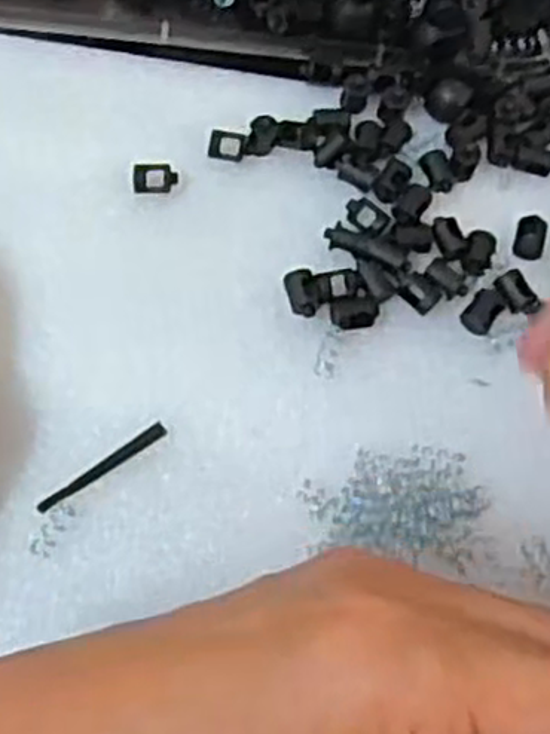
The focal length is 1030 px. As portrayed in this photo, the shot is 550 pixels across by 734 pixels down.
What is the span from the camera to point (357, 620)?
0.666 ft

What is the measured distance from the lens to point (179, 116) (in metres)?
0.35

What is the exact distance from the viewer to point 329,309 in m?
0.33

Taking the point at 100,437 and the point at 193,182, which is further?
the point at 193,182

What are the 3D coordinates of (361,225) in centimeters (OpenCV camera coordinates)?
(2.8, -4.7, 33.7)

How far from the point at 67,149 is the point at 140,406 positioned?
0.09m

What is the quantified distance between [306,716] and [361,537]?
0.11 metres

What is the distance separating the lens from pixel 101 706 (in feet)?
0.66

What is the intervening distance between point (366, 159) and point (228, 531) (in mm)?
131

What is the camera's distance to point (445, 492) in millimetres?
311

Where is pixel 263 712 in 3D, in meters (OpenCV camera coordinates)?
(-0.003, 0.062, 0.197)

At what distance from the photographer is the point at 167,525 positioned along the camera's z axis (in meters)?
0.30

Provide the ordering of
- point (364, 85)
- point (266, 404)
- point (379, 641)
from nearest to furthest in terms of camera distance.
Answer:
point (379, 641) → point (266, 404) → point (364, 85)

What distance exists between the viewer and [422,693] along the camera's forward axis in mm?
199

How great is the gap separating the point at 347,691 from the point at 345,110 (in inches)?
8.55

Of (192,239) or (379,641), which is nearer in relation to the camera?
(379,641)

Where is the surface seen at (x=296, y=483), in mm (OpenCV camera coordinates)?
(6, 33, 305)

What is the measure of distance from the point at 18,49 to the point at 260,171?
3.81 inches

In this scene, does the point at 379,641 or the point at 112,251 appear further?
the point at 112,251

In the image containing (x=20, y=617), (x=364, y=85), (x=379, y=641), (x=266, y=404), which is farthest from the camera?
(x=364, y=85)

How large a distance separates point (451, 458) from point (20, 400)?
0.13 meters

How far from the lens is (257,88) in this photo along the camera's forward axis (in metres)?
0.36

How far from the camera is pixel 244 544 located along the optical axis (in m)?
0.30
